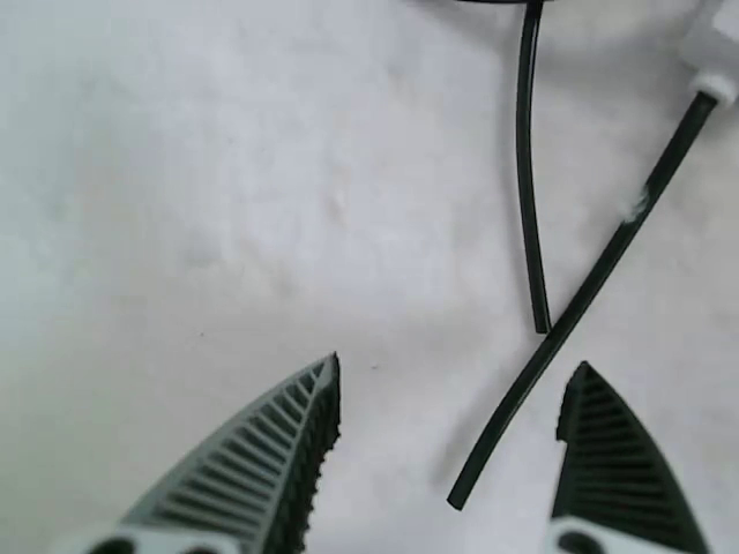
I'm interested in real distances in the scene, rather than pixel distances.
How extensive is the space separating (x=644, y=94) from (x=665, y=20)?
0.02m

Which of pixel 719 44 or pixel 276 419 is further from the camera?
pixel 719 44

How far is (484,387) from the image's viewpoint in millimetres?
143

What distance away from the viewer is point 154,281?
154 mm

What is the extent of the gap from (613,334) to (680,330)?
0.02 meters

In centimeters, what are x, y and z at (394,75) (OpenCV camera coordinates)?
(1.0, -5.2, 13.9)

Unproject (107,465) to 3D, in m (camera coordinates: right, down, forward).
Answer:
(-0.075, 0.059, 0.159)

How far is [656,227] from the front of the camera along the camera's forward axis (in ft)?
0.44

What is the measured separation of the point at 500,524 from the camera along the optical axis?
14.5 centimetres

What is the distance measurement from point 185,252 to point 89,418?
0.06m

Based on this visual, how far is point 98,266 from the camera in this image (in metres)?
0.16

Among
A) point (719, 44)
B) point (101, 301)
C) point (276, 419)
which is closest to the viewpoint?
point (276, 419)

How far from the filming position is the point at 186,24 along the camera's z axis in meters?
0.15

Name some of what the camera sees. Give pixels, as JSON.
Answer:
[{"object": "black cable", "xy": [602, 270]}]

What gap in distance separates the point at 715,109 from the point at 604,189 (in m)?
0.03

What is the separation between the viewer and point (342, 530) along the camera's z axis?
15.1cm

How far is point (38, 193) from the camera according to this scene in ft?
0.52

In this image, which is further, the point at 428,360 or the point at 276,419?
the point at 428,360
